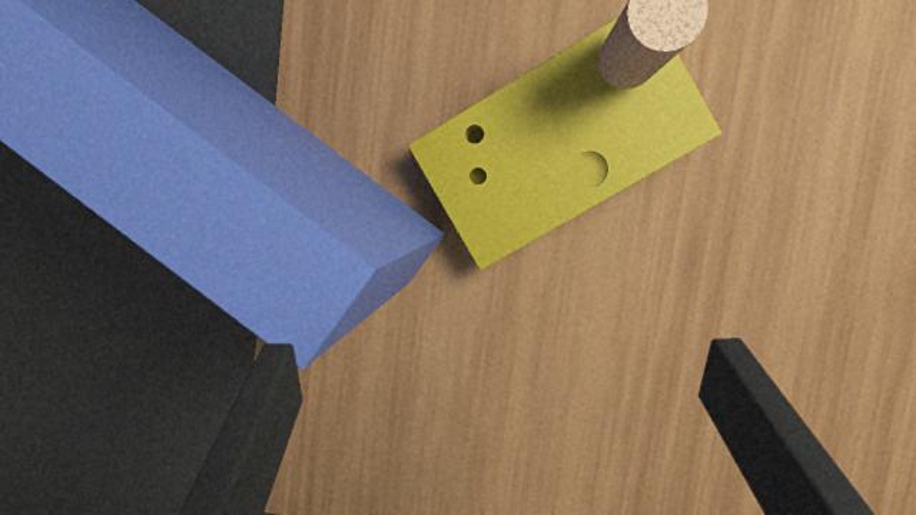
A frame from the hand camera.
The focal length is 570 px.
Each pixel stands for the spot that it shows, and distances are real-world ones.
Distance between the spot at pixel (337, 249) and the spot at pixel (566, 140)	0.15 meters
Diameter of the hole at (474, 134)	0.01 meters
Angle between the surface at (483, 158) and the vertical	90°
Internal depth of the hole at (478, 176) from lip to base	0.01 meters
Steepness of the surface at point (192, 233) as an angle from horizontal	0°
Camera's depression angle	82°
